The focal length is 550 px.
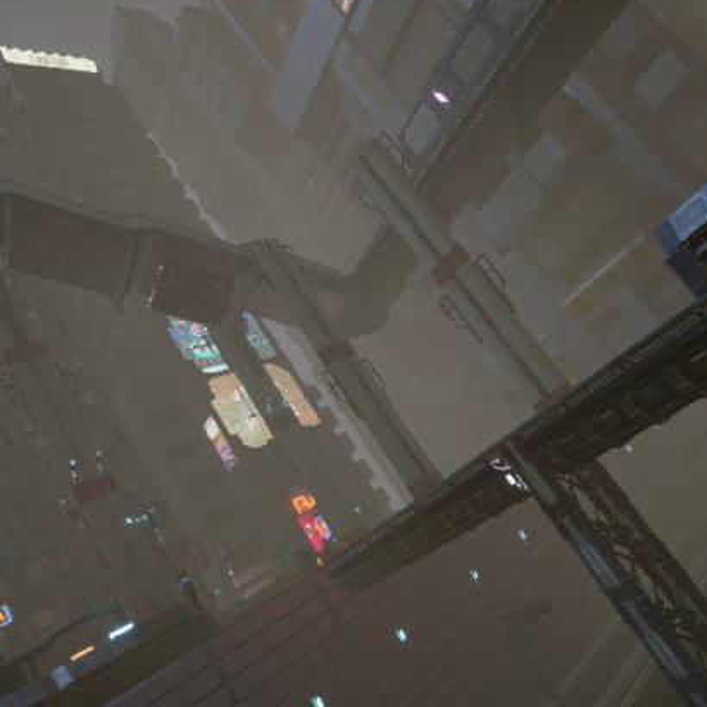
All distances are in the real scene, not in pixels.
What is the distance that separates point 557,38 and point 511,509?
25.3 metres

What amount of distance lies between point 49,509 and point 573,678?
31.8 m

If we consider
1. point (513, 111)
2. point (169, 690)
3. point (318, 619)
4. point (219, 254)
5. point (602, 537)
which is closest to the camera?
point (602, 537)

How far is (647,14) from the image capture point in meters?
42.1

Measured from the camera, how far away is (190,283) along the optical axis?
32611mm

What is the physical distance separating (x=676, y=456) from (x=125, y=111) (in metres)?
65.5

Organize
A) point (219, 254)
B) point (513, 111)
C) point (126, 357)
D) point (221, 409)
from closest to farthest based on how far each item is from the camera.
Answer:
point (513, 111) < point (219, 254) < point (221, 409) < point (126, 357)

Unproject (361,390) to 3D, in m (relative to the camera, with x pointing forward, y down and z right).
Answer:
(30.44, 2.20, 0.34)

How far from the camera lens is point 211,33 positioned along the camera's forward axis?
78.5 metres

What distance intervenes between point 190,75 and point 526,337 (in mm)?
71838

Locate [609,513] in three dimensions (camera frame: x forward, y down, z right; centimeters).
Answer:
(1900, 558, 875)

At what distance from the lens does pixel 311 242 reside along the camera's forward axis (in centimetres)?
7608

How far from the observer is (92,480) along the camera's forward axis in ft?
91.2

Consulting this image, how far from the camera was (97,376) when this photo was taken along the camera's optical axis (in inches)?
1464

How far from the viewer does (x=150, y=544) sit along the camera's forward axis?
2697 cm

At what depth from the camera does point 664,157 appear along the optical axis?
36.4m

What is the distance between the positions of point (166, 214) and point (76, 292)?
36.5ft

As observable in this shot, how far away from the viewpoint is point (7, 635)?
2649 cm

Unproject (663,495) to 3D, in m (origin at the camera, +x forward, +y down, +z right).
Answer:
(44.97, 11.71, 24.77)

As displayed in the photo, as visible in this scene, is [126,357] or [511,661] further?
[126,357]

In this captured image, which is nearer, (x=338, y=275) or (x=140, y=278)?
(x=140, y=278)

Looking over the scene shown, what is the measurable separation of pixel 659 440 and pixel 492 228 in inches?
1026
